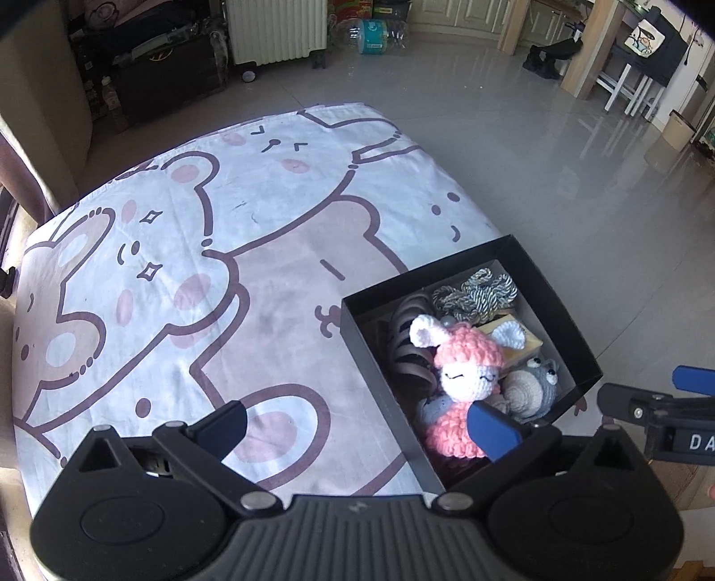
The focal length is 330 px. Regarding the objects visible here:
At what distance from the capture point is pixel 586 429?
293 millimetres

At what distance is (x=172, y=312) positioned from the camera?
1.045 ft

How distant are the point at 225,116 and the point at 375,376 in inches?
36.54

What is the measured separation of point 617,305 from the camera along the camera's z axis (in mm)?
567

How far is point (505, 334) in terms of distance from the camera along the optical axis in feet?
0.81

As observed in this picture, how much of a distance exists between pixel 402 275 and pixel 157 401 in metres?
0.26

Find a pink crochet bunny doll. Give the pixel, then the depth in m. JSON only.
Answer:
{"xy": [464, 366], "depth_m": 0.229}

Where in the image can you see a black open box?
(380, 366)

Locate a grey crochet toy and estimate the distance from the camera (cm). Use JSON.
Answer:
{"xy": [536, 384], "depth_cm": 25.7}

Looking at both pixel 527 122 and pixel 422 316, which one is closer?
pixel 422 316

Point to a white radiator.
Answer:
(277,27)

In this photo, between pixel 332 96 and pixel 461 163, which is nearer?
pixel 461 163

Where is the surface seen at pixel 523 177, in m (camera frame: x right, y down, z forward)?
(0.434, -0.382, 0.719)

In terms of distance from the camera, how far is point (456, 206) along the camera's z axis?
1.353 ft

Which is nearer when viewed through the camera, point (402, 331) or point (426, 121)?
point (402, 331)

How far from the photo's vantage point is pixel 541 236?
2.065ft

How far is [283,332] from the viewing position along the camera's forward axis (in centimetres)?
31.7

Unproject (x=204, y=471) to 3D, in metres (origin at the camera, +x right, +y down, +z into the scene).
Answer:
(-0.037, 0.035, 0.069)

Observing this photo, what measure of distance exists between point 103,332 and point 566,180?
3.550 ft

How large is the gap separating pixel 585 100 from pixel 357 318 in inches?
76.98

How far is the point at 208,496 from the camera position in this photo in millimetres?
58
